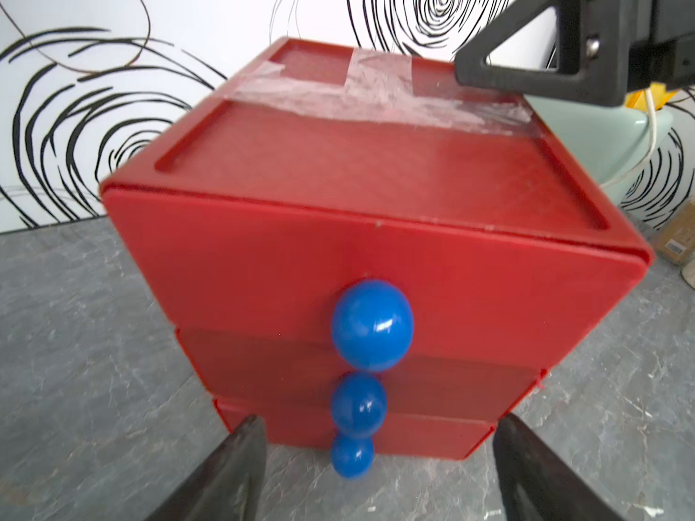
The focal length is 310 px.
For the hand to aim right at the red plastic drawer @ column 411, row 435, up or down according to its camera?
down
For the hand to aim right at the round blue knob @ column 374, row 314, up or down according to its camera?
up
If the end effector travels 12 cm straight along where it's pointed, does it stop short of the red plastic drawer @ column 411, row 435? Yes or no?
no
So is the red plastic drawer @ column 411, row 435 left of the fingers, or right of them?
right
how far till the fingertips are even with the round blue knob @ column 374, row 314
approximately 2.3 cm
